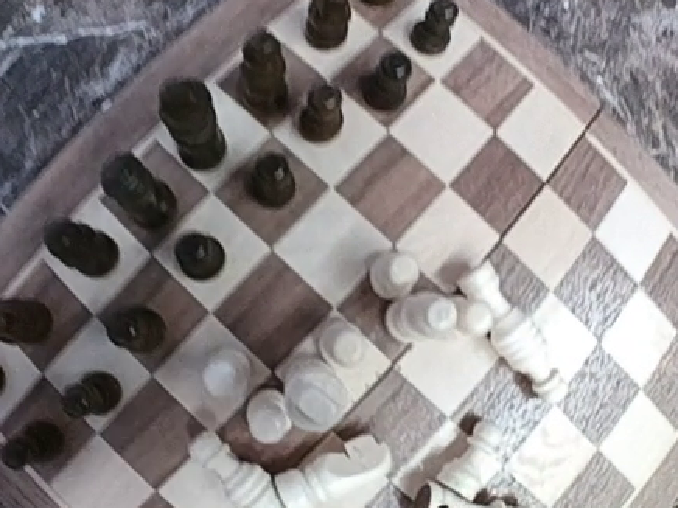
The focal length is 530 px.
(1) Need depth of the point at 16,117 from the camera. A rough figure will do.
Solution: Approximately 21 cm.
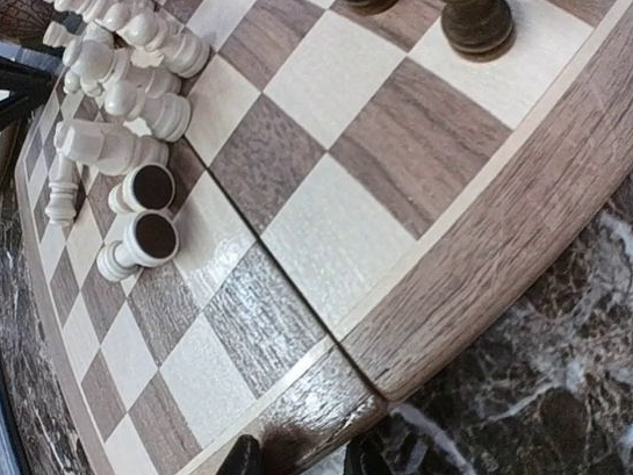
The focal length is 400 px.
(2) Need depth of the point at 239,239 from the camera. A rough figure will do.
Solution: Approximately 10 cm.
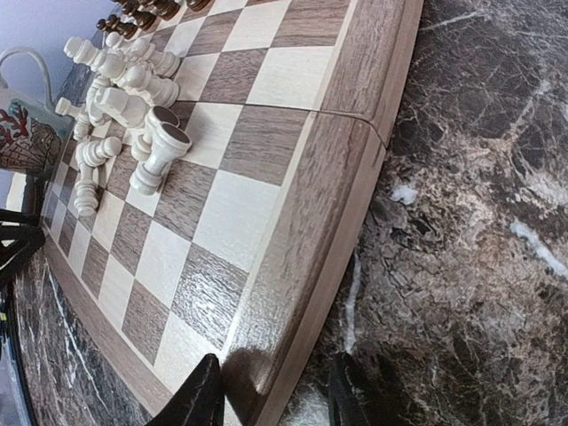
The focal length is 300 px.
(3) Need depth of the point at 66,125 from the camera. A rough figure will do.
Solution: Approximately 27 cm.
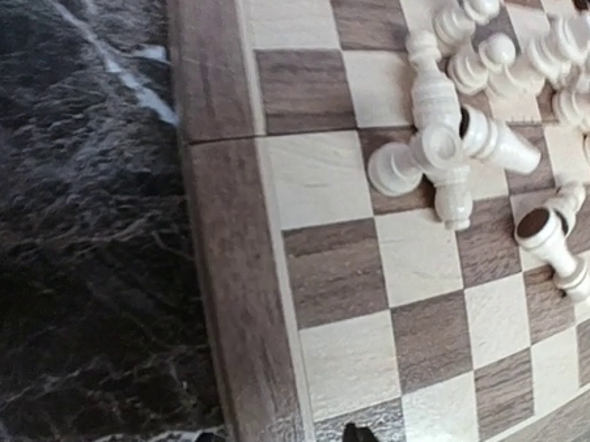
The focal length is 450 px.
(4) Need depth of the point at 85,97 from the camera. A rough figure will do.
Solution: Approximately 14 cm.
